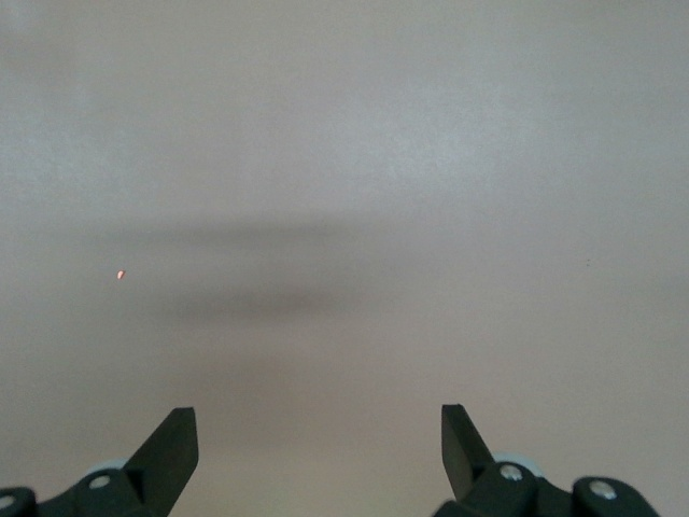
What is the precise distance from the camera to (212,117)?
0.55 m

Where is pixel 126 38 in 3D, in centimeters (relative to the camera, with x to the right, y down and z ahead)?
(-28.6, -28.8, 53.5)

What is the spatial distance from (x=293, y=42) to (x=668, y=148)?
0.51m

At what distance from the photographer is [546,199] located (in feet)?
1.82

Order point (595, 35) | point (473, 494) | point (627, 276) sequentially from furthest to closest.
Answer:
point (627, 276) > point (595, 35) > point (473, 494)

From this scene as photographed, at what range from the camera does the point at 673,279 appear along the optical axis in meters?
0.57

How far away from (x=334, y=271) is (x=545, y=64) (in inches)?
15.11

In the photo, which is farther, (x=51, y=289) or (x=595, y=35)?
(x=51, y=289)

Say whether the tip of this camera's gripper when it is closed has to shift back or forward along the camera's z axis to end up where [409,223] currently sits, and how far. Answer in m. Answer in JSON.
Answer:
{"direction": "forward", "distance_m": 0.404}

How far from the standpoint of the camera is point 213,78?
0.54m

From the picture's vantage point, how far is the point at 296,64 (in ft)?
1.76

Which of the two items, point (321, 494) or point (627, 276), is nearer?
point (627, 276)

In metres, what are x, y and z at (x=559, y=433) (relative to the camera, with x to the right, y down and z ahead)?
(0.315, 0.257, 0.613)

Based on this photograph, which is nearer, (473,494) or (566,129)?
(473,494)

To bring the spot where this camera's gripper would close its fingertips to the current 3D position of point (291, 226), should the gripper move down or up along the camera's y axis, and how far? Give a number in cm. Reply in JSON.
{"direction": "up", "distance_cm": 10.6}

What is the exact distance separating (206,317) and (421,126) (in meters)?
0.40

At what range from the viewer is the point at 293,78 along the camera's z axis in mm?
538

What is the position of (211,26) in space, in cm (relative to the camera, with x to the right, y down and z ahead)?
(-17.4, -30.0, 53.0)

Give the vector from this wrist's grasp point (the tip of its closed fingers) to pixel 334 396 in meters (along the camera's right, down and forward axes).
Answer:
(-0.008, 0.141, 0.448)

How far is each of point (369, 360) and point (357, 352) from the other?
0.067ft

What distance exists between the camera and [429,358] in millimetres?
599

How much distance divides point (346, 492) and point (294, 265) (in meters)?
0.36

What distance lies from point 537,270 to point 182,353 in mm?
520

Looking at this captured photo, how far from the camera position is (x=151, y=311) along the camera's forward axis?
59.7 cm

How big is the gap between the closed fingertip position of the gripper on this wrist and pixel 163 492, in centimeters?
6.1

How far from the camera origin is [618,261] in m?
0.57

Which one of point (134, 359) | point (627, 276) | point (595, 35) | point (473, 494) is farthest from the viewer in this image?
point (134, 359)
